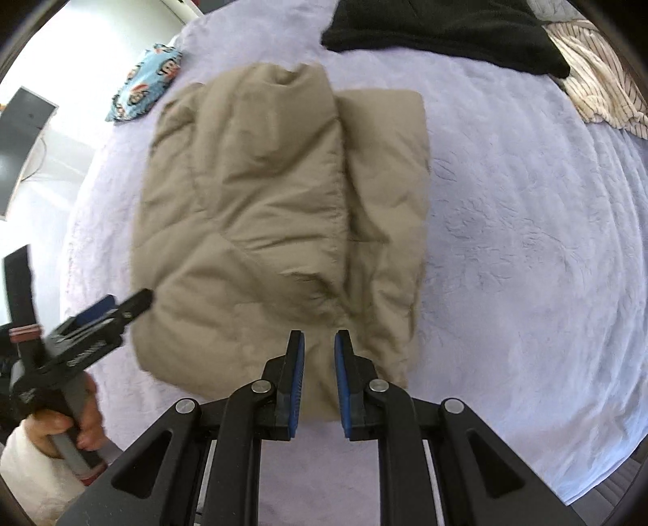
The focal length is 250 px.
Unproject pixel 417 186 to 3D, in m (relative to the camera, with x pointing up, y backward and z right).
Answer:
(0.054, -0.137, 0.060)

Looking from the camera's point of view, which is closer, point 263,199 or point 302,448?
point 263,199

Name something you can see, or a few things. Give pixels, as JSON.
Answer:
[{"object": "dark screen", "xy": [24, 134]}]

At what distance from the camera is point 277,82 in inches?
5.62

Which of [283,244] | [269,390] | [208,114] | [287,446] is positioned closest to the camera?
[269,390]

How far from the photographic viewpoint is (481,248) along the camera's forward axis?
0.605 ft

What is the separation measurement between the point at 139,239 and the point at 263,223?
13.8cm

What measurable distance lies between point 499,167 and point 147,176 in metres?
0.358

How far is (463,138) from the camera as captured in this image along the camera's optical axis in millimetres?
211

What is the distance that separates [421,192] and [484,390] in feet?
0.540

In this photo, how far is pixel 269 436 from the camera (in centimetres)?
6.1

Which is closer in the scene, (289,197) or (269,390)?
(269,390)

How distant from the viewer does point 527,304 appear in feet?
0.528

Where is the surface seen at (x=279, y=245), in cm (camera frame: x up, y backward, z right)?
(1.6, -13.5, -2.2)

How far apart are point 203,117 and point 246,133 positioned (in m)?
0.062

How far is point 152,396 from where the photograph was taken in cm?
25.7

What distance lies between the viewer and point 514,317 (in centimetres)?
16.3

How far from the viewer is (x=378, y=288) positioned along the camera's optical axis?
13.3 cm
